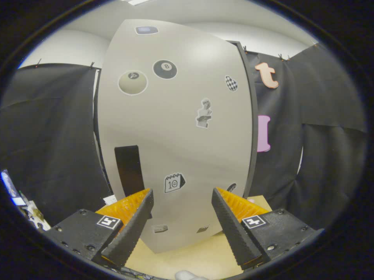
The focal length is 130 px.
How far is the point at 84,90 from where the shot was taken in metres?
0.76

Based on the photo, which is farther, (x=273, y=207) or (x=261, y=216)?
(x=273, y=207)

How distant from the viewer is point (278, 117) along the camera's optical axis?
0.75m

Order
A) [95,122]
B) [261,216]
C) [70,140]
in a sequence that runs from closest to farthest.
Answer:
[261,216] < [70,140] < [95,122]

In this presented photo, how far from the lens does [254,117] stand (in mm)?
321

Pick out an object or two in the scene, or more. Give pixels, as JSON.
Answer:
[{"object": "light wooden floor", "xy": [195, 253]}, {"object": "calendar sticker", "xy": [175, 182]}, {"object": "black billiard ball", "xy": [165, 70]}, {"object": "shoe cabinet door", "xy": [175, 128]}, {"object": "pale ball", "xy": [133, 82]}, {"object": "black upright handle", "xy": [129, 169]}]

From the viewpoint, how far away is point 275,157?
796mm

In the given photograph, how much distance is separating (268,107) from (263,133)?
0.22m

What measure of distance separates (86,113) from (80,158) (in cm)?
43.5

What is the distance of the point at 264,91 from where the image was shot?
0.74 metres

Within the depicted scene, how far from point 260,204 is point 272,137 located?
0.56 m

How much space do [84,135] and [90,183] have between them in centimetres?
45.8

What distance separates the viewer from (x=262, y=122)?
30.31 inches

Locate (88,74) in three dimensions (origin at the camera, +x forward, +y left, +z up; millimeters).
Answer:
(759, 903, 728)

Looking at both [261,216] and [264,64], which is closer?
[261,216]

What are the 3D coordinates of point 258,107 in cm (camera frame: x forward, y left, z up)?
(76.8, -50.4, 26.1)

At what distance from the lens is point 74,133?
0.69m

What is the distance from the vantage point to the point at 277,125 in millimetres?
761
